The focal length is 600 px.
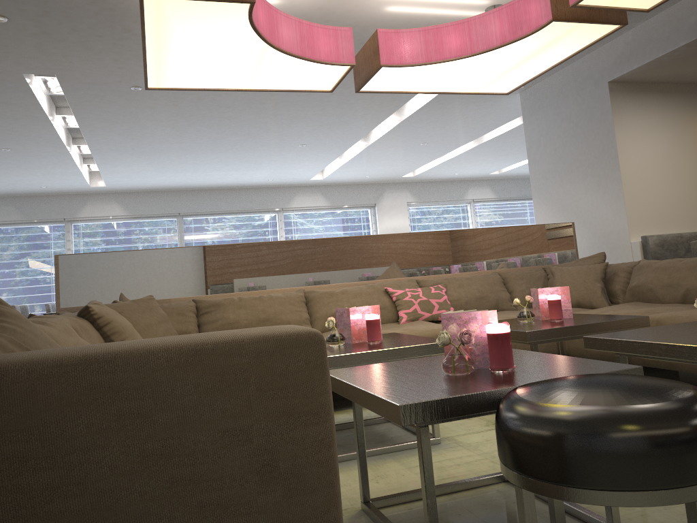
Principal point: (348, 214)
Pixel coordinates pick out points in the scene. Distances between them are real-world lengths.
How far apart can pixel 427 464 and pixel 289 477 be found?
670 millimetres

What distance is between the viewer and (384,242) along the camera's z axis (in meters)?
4.30

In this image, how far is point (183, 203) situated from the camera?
1022cm

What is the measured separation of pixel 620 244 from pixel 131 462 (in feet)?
16.4

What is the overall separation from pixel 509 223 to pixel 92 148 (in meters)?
8.23

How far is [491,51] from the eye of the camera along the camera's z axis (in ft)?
11.1

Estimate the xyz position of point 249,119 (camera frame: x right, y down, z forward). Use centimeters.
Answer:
(-105, -101, 640)

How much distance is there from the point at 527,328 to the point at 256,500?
2.12 m

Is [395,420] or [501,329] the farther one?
[501,329]

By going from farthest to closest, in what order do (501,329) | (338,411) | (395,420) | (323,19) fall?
(323,19), (338,411), (501,329), (395,420)

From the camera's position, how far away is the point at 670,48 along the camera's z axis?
4.48 meters

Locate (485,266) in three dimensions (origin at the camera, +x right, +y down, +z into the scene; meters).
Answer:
(1.03, 0.39, 4.51)

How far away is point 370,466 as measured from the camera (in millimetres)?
2234

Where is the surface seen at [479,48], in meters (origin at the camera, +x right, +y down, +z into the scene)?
(0.74, -0.93, 3.39)

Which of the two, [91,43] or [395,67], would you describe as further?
[91,43]

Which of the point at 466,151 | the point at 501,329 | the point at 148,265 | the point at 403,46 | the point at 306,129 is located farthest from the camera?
the point at 466,151

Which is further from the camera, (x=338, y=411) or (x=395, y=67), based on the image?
(x=395, y=67)

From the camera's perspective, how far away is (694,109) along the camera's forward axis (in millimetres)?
5348

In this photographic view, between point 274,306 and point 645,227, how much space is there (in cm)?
324

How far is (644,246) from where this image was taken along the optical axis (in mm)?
4842

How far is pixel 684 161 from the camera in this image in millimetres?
5231

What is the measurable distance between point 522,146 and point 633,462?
849 centimetres

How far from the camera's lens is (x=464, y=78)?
12.6 ft
